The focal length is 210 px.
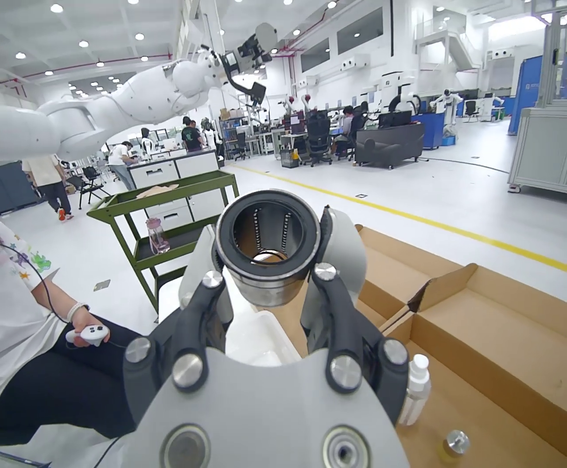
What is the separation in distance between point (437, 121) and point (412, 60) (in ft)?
6.792

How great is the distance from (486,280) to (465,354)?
223mm

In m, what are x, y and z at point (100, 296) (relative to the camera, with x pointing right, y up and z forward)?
(-1.373, -0.564, 1.593)

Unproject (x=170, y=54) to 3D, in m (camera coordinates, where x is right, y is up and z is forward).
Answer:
(-2.996, 4.793, 5.702)

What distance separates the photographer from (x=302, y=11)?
16.035 ft

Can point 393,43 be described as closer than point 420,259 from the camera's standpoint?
No

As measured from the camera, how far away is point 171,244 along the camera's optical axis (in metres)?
1.296

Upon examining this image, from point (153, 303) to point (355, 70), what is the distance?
663.4 centimetres

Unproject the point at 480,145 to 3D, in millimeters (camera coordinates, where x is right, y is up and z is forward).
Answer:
(3609, 1392, 3466)

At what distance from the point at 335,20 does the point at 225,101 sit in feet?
11.819

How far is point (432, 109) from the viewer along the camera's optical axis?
3.791 m

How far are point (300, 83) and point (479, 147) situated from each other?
4709mm

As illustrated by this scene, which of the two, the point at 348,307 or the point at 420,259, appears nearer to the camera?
the point at 348,307

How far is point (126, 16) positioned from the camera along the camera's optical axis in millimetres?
4013

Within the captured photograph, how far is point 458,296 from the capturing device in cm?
40.0

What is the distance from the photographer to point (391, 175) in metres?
2.961

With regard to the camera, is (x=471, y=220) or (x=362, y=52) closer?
(x=471, y=220)

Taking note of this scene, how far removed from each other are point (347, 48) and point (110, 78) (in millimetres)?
6494

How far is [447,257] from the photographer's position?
1.335 m

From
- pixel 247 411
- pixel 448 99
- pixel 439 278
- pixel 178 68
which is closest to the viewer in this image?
pixel 247 411

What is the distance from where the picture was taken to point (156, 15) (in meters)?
4.285

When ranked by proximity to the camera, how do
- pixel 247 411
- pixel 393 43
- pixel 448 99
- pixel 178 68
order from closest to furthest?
1. pixel 247 411
2. pixel 178 68
3. pixel 448 99
4. pixel 393 43

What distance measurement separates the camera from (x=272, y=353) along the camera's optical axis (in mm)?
402
